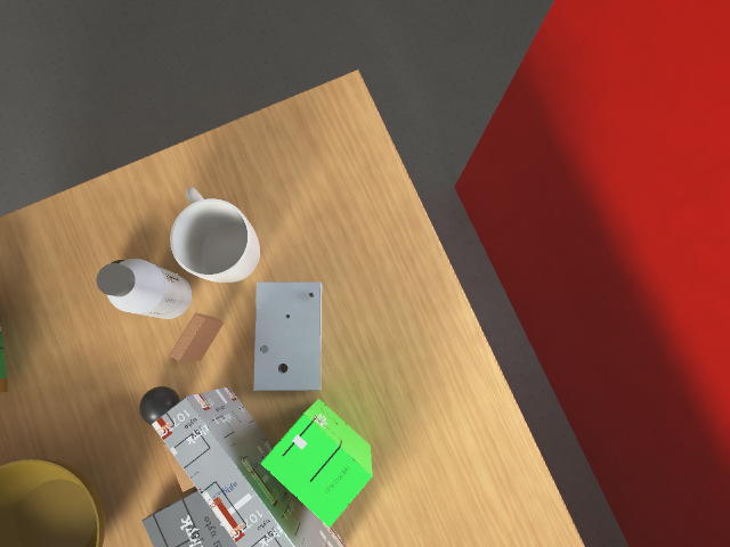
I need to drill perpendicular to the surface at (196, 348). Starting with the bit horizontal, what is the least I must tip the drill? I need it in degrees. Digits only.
0
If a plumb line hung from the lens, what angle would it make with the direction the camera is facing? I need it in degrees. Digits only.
9
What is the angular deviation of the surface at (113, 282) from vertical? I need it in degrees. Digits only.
90
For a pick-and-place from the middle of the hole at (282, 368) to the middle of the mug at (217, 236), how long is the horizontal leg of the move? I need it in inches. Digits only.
6
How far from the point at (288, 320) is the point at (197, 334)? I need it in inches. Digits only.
4
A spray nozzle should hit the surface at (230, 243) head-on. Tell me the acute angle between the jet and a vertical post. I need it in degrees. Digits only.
0
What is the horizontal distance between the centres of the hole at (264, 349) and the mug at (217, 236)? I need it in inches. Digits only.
5
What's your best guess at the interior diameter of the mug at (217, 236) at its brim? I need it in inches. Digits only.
3
